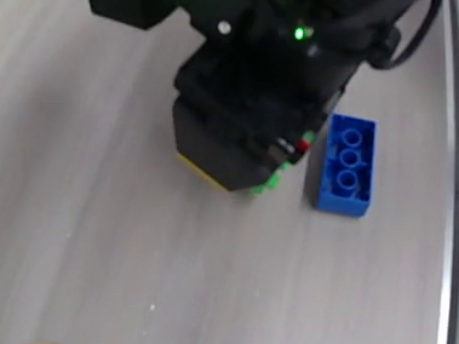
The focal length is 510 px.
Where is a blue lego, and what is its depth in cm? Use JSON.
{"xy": [344, 165], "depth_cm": 31.8}
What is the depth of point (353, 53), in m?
0.198
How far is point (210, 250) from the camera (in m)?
0.300
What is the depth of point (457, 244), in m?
0.322
